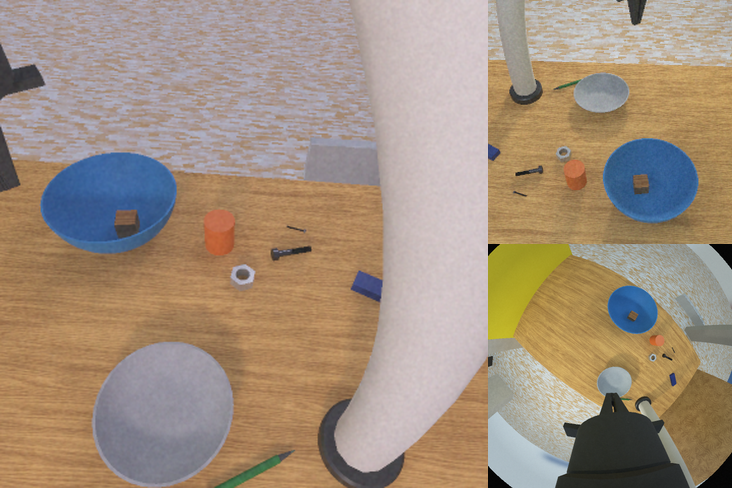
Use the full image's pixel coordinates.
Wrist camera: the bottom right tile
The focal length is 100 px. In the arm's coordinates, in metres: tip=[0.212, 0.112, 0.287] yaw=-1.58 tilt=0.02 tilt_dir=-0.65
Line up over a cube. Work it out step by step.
Cube: at (632, 316)
Spot straight below the gripper: (606, 358)
Gap right in the picture: about 0.098 m
Gap up in the picture: about 0.177 m
Picture right, in the arm's axes = (cos(yaw), sin(yaw)) = (cos(-1.58), sin(-1.58)) = (-0.009, -1.000)
Picture up, in the arm's axes = (-sin(yaw), cos(yaw)) = (1.000, -0.009)
Move = gap right * picture right + gap up * picture up = 0.098 * (-0.009, -1.000) + 0.177 * (1.000, -0.009) = (0.176, -0.100) m
Target = tip + move = (0.212, 0.112) + (0.176, -0.100) = (0.388, 0.012) m
Length of the move = sqrt(0.176^2 + (-0.100)^2) = 0.202 m
Lined up before the move (within 0.02 m)? 0.202 >= 0.02, so no
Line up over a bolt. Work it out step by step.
Bolt: at (666, 357)
Spot straight below the gripper: (606, 358)
Gap right in the picture: about 0.287 m
Gap up in the picture: about 0.015 m
Picture right, in the arm's axes = (cos(yaw), sin(yaw)) = (cos(-1.58), sin(-1.58)) = (-0.009, -1.000)
Picture up, in the arm's axes = (-sin(yaw), cos(yaw)) = (1.000, -0.009)
Move = gap right * picture right + gap up * picture up = 0.287 * (-0.009, -1.000) + 0.015 * (1.000, -0.009) = (0.012, -0.287) m
Target = tip + move = (0.212, 0.112) + (0.012, -0.287) = (0.224, -0.175) m
Length of the move = sqrt(0.012^2 + (-0.287)^2) = 0.287 m
Lined up before the move (within 0.02 m)? 0.287 >= 0.02, so no
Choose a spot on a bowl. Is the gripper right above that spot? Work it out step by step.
Bowl: at (614, 381)
Spot straight below the gripper: (606, 358)
Gap right in the picture: about 0.037 m
Gap up in the picture: about -0.102 m
Picture right, in the arm's axes = (cos(yaw), sin(yaw)) = (cos(-1.58), sin(-1.58)) = (-0.009, -1.000)
Picture up, in the arm's axes = (-sin(yaw), cos(yaw)) = (1.000, -0.009)
Move = gap right * picture right + gap up * picture up = 0.037 * (-0.009, -1.000) + (-0.102) * (1.000, -0.009) = (-0.102, -0.036) m
Target = tip + move = (0.212, 0.112) + (-0.102, -0.036) = (0.110, 0.076) m
Length of the move = sqrt((-0.102)^2 + (-0.036)^2) = 0.108 m
Lined up (within 0.02 m)? 0.108 >= 0.02, so no
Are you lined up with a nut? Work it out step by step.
Nut: at (653, 358)
Spot straight below the gripper: (606, 358)
Gap right in the picture: about 0.216 m
Gap up in the picture: about 0.007 m
Picture right, in the arm's axes = (cos(yaw), sin(yaw)) = (cos(-1.58), sin(-1.58)) = (-0.009, -1.000)
Picture up, in the arm's axes = (-sin(yaw), cos(yaw)) = (1.000, -0.009)
Move = gap right * picture right + gap up * picture up = 0.216 * (-0.009, -1.000) + 0.007 * (1.000, -0.009) = (0.005, -0.216) m
Target = tip + move = (0.212, 0.112) + (0.005, -0.216) = (0.217, -0.104) m
Length of the move = sqrt(0.005^2 + (-0.216)^2) = 0.216 m
Lined up (within 0.02 m)? 0.216 >= 0.02, so no
